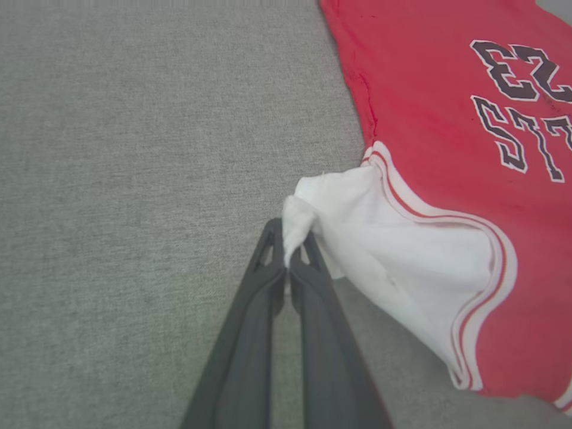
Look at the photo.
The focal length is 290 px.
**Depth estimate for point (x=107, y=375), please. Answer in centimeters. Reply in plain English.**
Estimated at 12.7 cm.

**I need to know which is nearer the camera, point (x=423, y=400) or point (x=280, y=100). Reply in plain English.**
That's point (x=423, y=400).

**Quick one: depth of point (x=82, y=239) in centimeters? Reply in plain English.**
It's 14.6 cm away.

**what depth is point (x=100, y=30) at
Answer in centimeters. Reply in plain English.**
Approximately 21.7 cm.

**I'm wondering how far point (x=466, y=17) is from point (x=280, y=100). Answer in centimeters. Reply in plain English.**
Straight line: 24.9 cm.

